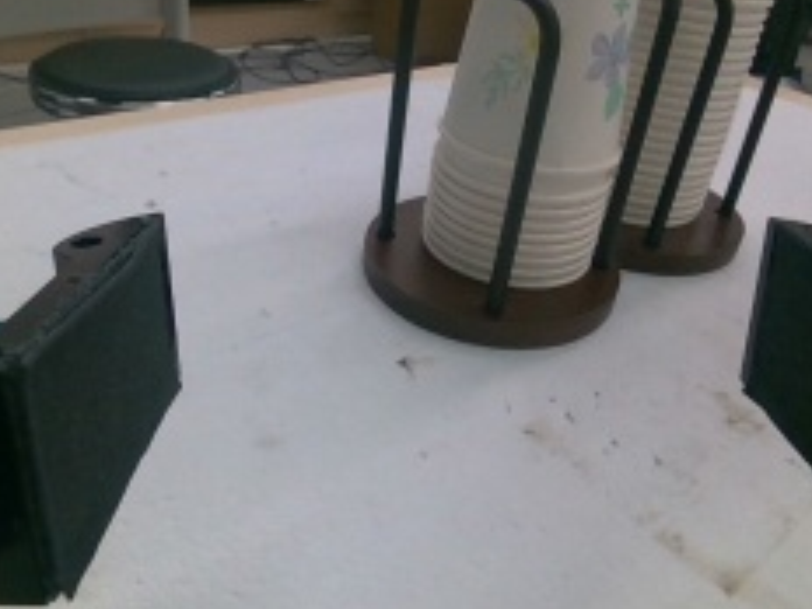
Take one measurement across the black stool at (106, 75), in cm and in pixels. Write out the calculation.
True span ≈ 30.4 cm
Endpoints: (29, 83), (231, 63)
Span in pixels = √((231 - 29)² + (83 - 63)²) = 203 px
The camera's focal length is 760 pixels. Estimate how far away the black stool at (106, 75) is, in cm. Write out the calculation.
Distance from the camera = focal length · true span / span in pixels = 760 · 30.4 / 203 = 113.8 cm
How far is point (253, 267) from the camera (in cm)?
31.4
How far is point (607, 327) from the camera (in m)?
0.30
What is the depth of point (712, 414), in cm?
26.1
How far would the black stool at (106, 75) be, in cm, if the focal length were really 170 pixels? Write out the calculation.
Distance from the camera = focal length · true span / span in pixels = 170 · 30.4 / 203 = 25.5 cm
